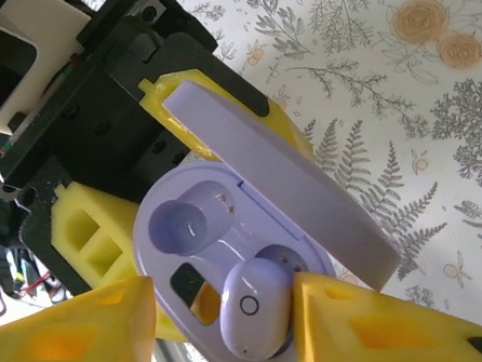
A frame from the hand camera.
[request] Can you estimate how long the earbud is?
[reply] The maximum extent of the earbud is roughly 21 mm.
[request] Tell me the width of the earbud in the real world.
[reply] The estimated width of the earbud is 15 mm.
